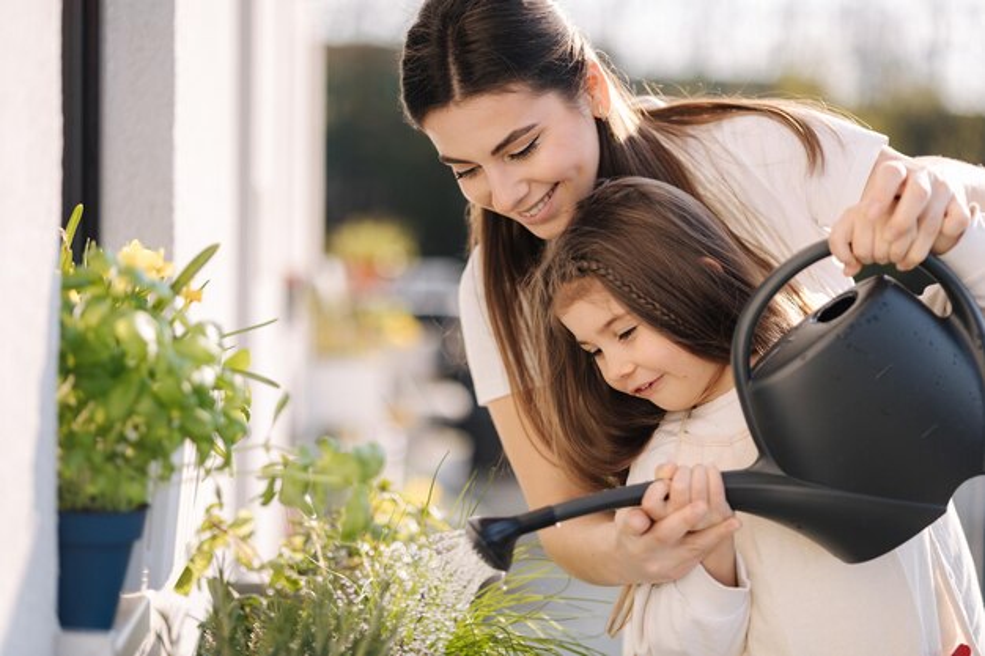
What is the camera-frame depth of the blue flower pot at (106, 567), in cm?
114.0
